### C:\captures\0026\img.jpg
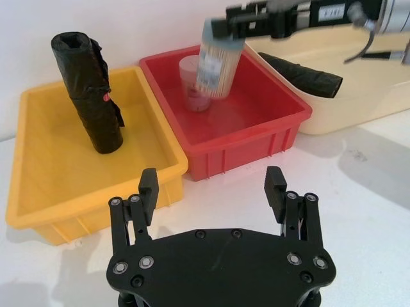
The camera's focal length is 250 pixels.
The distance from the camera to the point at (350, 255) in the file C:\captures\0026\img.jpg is 272 mm.
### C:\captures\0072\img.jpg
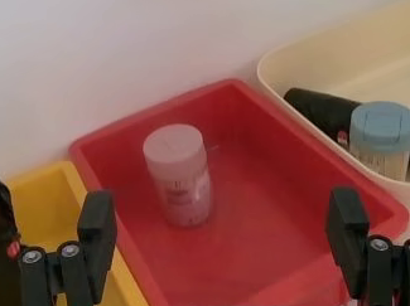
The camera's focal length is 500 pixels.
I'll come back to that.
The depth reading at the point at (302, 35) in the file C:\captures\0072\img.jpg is 558 mm.
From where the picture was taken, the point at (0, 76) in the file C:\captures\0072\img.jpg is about 388 mm away.
